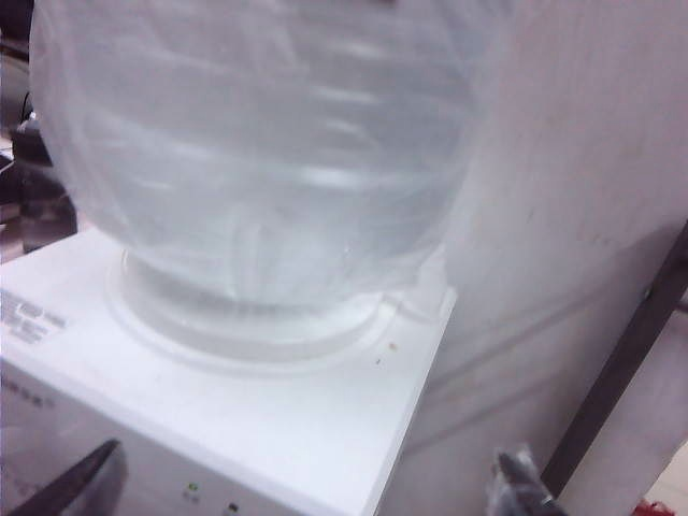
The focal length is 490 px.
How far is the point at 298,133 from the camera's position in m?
0.209

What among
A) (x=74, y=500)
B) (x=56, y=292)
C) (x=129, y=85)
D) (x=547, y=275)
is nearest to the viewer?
(x=74, y=500)

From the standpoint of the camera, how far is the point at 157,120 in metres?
0.211

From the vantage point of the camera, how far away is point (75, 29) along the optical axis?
0.207 m

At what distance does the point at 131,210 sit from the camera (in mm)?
233

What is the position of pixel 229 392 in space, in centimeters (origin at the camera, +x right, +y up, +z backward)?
(-6.9, -7.8, -28.0)

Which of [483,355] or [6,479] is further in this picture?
[483,355]

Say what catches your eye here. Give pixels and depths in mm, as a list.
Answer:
- bottle (259, 151): 212 mm

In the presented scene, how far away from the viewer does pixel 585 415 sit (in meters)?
0.451

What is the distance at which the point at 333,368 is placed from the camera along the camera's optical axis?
0.315 meters

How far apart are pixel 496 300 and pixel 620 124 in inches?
7.17

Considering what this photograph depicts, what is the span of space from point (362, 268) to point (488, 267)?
0.723 ft

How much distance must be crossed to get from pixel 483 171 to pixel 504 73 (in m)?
0.079

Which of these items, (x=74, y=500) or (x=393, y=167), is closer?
(x=74, y=500)

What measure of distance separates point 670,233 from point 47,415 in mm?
447

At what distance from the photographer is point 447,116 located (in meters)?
0.229

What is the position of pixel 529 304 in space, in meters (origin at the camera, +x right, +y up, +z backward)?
(0.166, -0.045, -0.453)

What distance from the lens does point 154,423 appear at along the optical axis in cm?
25.5
